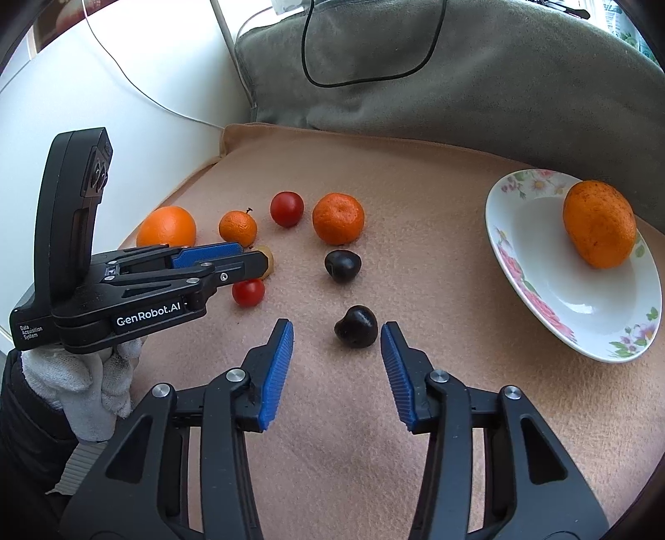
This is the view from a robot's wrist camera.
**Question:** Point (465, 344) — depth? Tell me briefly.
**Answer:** Point (465, 344) sits about 0.130 metres away.

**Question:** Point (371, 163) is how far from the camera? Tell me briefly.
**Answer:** It's roughly 0.266 metres from the lens.

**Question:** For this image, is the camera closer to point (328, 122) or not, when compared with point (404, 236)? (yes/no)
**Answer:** No.

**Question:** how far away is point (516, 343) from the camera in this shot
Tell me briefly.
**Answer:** 0.120 metres.

